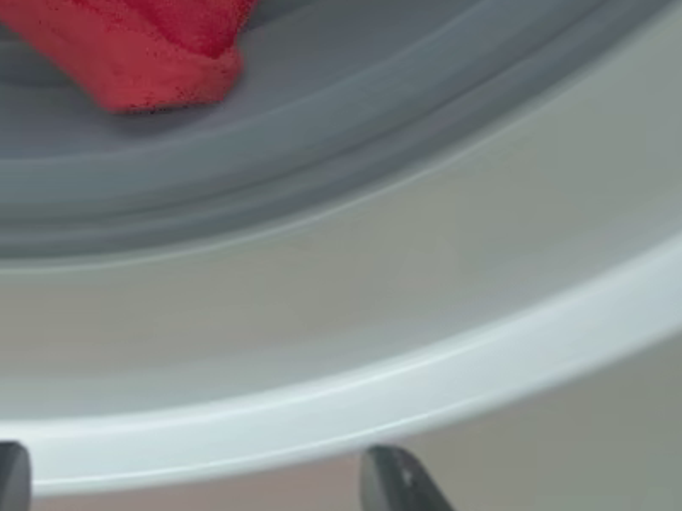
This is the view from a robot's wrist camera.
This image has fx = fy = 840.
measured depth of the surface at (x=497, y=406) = 8.0 inches
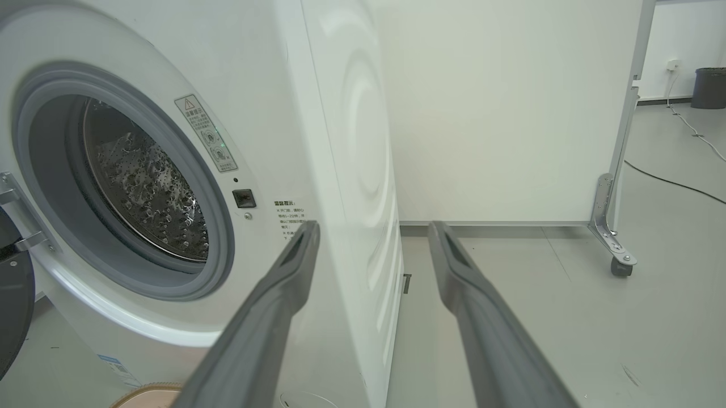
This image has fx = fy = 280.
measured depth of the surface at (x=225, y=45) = 8.1 inches
